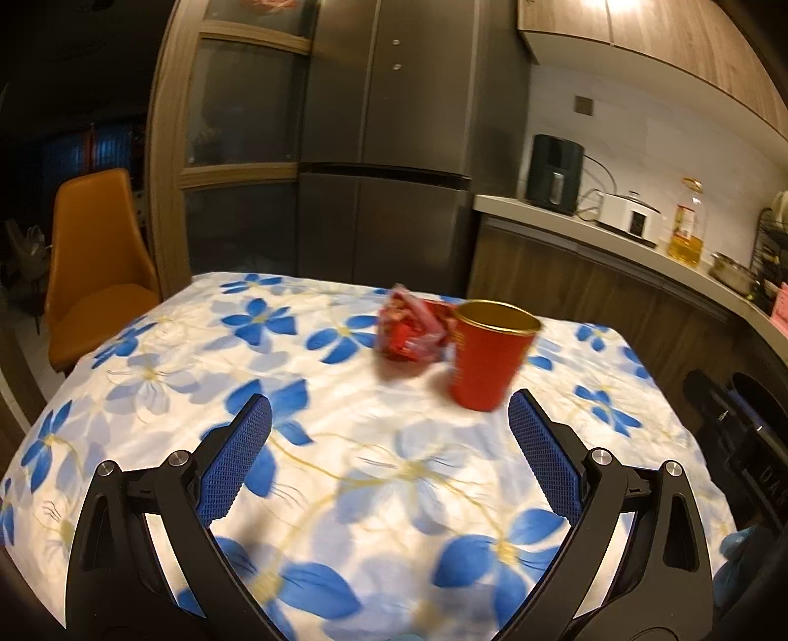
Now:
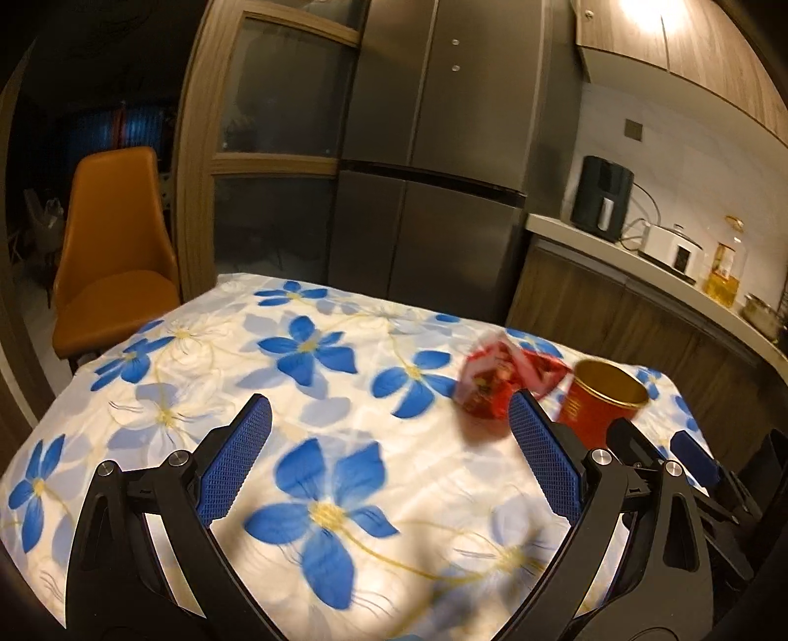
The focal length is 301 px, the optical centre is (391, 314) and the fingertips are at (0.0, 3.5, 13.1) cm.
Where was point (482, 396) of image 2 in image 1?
[387, 338]
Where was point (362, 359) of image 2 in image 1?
[302, 324]
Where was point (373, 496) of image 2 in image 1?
[295, 414]
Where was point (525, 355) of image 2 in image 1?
[424, 303]
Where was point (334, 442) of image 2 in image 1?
[272, 380]
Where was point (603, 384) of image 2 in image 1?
[482, 316]
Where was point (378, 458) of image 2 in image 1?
[304, 390]
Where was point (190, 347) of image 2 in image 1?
[168, 328]
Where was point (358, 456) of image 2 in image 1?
[289, 389]
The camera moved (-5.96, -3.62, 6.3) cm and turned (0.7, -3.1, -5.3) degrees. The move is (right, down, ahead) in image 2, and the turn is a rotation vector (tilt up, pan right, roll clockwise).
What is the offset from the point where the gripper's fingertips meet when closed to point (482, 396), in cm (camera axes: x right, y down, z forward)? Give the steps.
In image 1: (387, 338)
Lens distortion: small
With the camera's turn undone = (387, 338) rotated by (-0.7, 3.1, 5.3) degrees = (401, 342)
Disparity in x = 401 - 482 = -81 px
Pixels from centre = 401 - 391 = 10 px
Depth = (focal length * move right - pixels from centre * move ahead) / disparity = (301 * (-5.96) - 10 * 6.3) / (-81) = (-1793.96 - 63) / (-81) = -1856.96 / (-81) = 22.9 cm
Right of the camera ~ 7.4 cm
Down from the camera ~ 6.6 cm
From the fingertips = (right, down, depth) - fingertips = (7.4, 6.6, 22.9) - (0.0, 3.5, 13.1) = (7.4, 3.1, 9.8) cm
Is that point where the fingertips would close? no
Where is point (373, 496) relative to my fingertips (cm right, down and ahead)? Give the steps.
In image 1: (295, 414)
Lens distortion: too large to triangulate
Estimated depth ~ 16.3 cm
Right of the camera ~ -1.1 cm
Down from the camera ~ 11.3 cm
From the fingertips = (right, down, depth) - fingertips = (-1.1, 11.3, 16.3) - (0.0, 3.5, 13.1) = (-1.1, 7.8, 3.2) cm
Is that point where the fingertips would close? no
